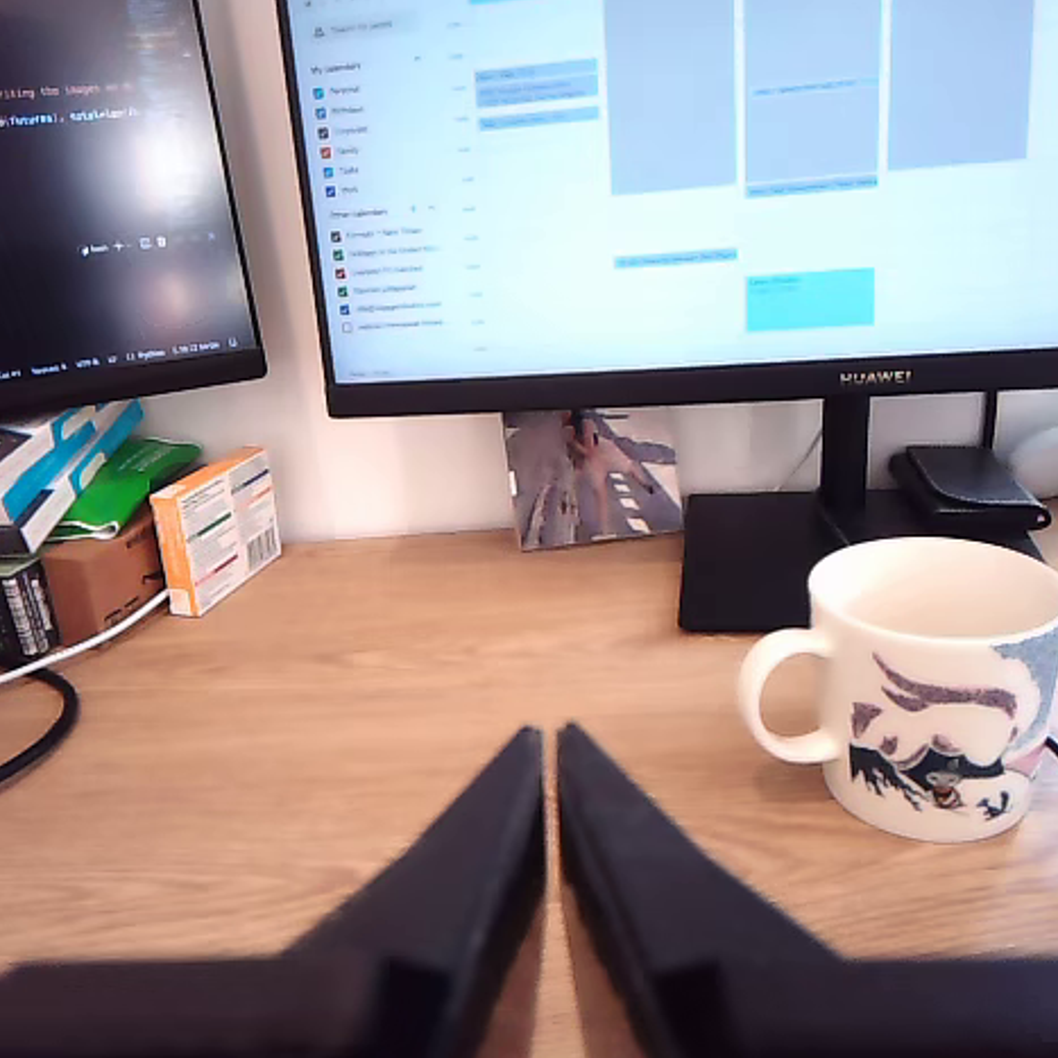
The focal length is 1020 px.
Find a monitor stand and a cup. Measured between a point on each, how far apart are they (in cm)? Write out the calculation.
Monitor stand: pixel (782, 556), depth ≈ 53.6 cm
Cup: pixel (929, 687), depth ≈ 30.8 cm
Gap across the image ≈ 3.6 cm
Depth gap = 53.6 − 30.8 = 22.8 cm
Total distance = √(gap across the image² + depth gap²) = √(3.6² + 22.8²) = 23.1 cm
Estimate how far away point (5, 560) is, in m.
0.519
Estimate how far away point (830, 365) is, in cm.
46.8
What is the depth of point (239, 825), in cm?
38.1
